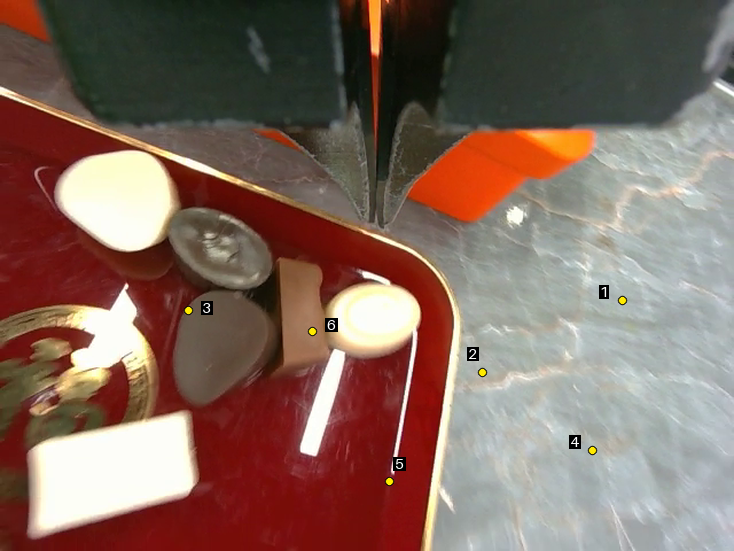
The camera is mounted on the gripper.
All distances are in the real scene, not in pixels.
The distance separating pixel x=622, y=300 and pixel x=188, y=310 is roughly 8 inches.
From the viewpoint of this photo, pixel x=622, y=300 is 9 inches away.
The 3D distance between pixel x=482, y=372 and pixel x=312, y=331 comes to 3 inches.
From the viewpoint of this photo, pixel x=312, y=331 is 6 inches away.
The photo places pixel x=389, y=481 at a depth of 6 inches.
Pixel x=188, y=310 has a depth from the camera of 6 inches.
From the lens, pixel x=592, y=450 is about 8 inches away.
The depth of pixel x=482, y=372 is 7 inches.
